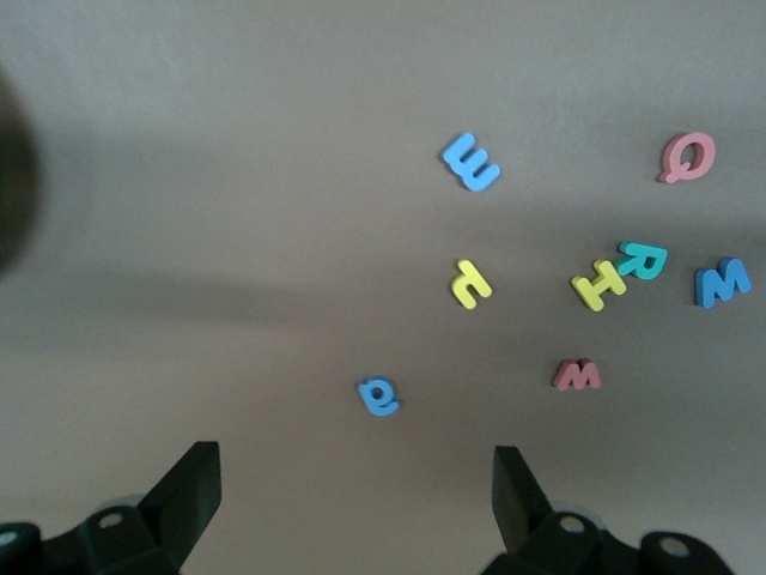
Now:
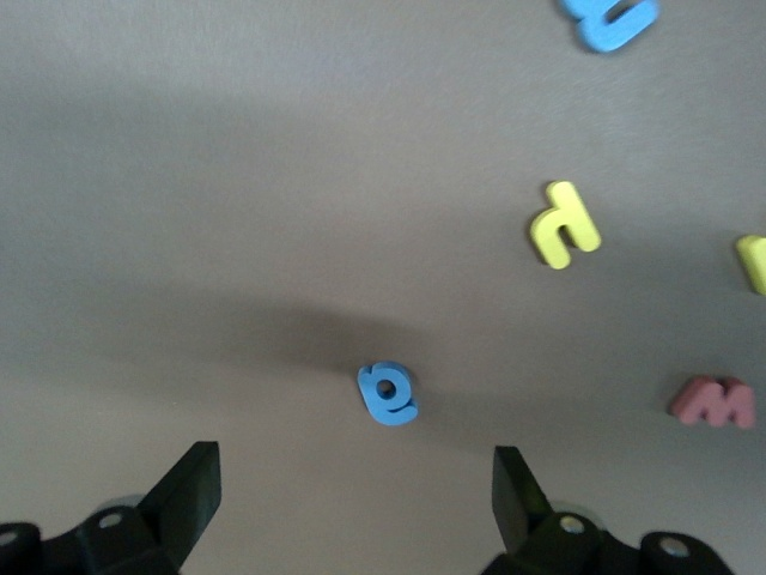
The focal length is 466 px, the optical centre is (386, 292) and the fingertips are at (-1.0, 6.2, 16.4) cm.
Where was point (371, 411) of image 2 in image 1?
[368, 408]
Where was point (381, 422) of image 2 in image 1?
[375, 414]
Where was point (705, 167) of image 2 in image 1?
[544, 243]
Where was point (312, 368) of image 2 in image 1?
[329, 385]
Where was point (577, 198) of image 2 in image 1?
[474, 268]
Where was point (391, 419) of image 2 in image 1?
[382, 411]
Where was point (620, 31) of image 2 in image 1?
[482, 180]
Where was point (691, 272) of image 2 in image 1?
[548, 300]
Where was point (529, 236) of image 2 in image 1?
[450, 291]
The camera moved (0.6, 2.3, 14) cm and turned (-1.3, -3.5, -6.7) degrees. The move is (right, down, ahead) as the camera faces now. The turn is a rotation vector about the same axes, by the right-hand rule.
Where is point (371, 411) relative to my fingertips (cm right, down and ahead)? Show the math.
Same point in image 1: (368, 408)
Lens distortion: small, but there's too little parallax to triangulate reliably
Depth ≈ 23.0 cm
Right of the camera = (x - centre x) × depth / focal length = (371 - 386) × 23.0 / 466 = -0.7 cm
Down from the camera = (y - centre y) × depth / focal length = (411 - 292) × 23.0 / 466 = 5.9 cm
From the fingertips = (right, down, depth) - fingertips = (-0.7, 5.9, 23.0) - (-1.0, 6.2, 16.4) = (0.3, -0.3, 6.6) cm
Between the fingers? no
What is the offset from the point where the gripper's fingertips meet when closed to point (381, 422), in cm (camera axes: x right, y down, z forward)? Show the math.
Same point in image 1: (375, 414)
Lens distortion: small
With the camera's turn undone = (375, 414) rotated by (1.3, 3.5, 6.7) degrees = (390, 402)
Parallax in y = 402 - 422 = -20 px
Pixels from centre = 402 - 292 = 110 px
Depth = (focal length × move down - pixels from centre × move ahead) / parallax = (466 × 2.3 - 110 × 14) / (-20) = (1071.8 - 1540) / (-20) = -468.2 / (-20) = 23.4 cm
Right of the camera = (x - centre x) × depth / focal length = (381 - 386) × 23.4 / 466 = -0.3 cm
Down from the camera = (y - centre y) × depth / focal length = (422 - 292) × 23.4 / 466 = 6.5 cm
From the fingertips = (right, down, depth) - fingertips = (-0.3, 6.5, 23.4) - (-1.0, 6.2, 16.4) = (0.7, 0.3, 7.0) cm
Between the fingers? no
